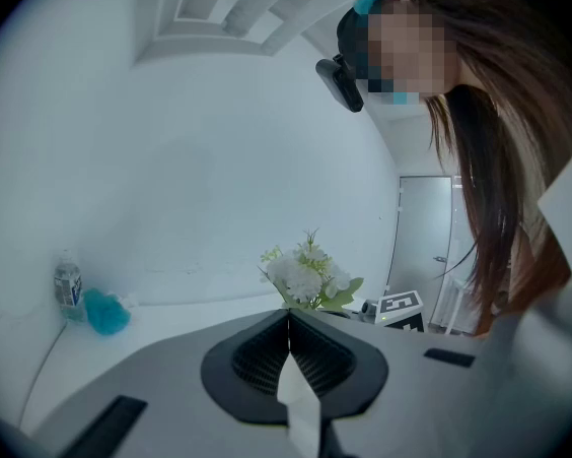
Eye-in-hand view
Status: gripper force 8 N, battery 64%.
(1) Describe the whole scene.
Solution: A dark ribbed gripper reaches in from the bottom toward a pale surface in a white room. White flowers with green leaves stand near the middle, while a clear bottle and a fluffy blue item sit at the left. A person with long brown hair and a blurred-out face leans in from the right, with a door behind.
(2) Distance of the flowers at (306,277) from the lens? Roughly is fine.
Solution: 17 centimeters or so.
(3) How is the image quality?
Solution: Soft, hazy, with fisheye distortion
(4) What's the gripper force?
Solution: The gripper force is 8 N.
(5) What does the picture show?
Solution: A wide-angle view from a gripper over a pale surface, with white flowers, a bottle and a blue item near a white wall, and a long-haired person leaning in at the right.
